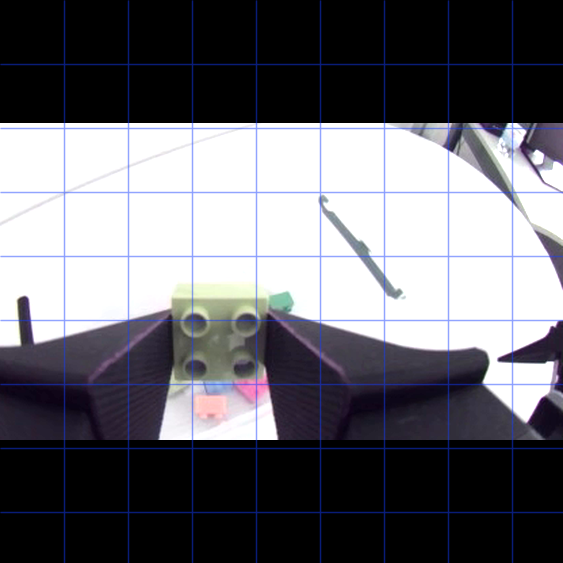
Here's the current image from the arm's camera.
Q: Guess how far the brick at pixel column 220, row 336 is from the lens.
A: approximately 9.7cm
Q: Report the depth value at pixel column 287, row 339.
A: approximately 8.1cm
